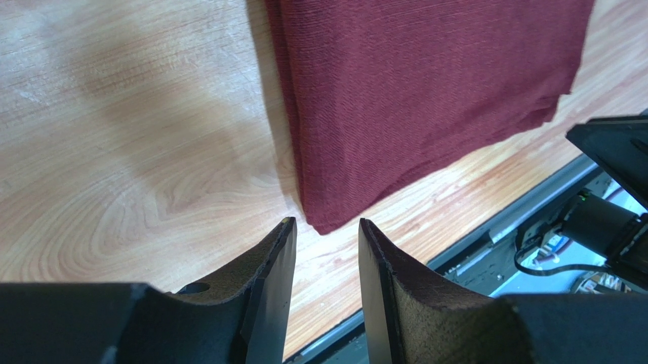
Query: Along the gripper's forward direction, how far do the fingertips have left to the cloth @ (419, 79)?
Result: 8.7 cm
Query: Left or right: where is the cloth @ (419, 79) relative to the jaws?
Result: right
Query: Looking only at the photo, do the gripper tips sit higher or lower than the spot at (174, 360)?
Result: higher
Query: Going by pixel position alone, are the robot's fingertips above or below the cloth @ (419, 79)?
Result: below
